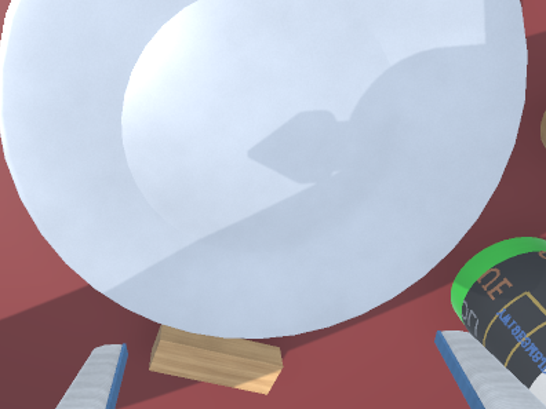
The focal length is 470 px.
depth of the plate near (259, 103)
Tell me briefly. 224 mm, roughly.
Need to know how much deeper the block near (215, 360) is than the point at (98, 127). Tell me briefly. By about 66 mm.
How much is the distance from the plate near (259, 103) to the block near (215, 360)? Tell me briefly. About 157 mm, straight-line.
